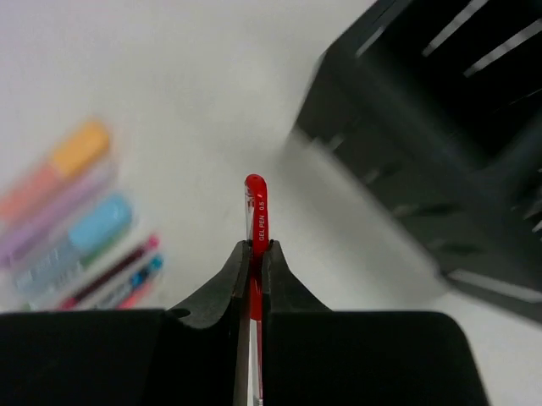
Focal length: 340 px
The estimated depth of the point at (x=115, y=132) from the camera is 258 mm.
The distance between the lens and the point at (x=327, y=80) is 162 mm.
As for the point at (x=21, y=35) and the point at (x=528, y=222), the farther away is the point at (x=21, y=35).
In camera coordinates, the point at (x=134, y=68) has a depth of 259 mm.
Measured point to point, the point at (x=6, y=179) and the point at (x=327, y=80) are 252 mm apart.
